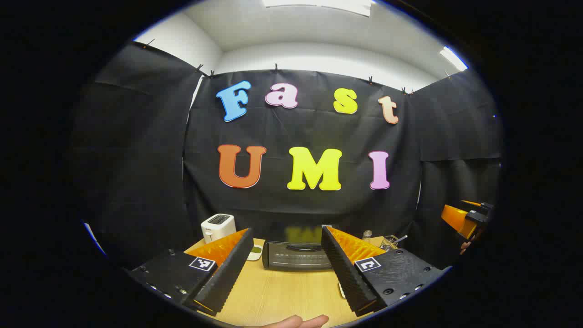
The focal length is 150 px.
which one is more distant pixel (333, 187) or the closed electric oven located at (298, 256) Answer: pixel (333, 187)
From where this photo was taken, how far away is pixel (271, 101) (cm)? Answer: 88.2
How far does the camera sit from pixel (189, 244) (cm)? Answer: 72.7
What's the z-distance of pixel (386, 229) from the camera (cm)? Answer: 77.1
how about pixel (189, 205), is it farther than 200 centimetres from the camera Answer: No
Along the viewing direction, how far away is pixel (401, 208) (cm)? Answer: 76.7
Determine whether pixel (402, 156) is located at a distance greater than 200 centimetres from the camera. Answer: No
Measure pixel (386, 229) to the closed electric oven located at (298, 256), straight line. (Unit: cm) Answer: 74.3
